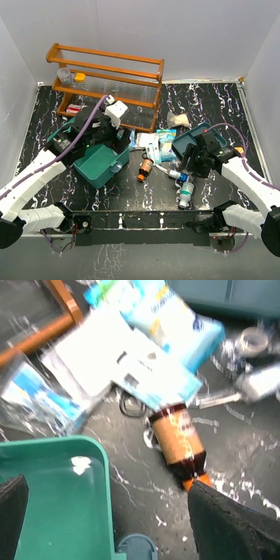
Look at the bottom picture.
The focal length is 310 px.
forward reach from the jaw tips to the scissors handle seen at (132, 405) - 197mm
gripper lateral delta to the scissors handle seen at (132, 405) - 29mm to the right
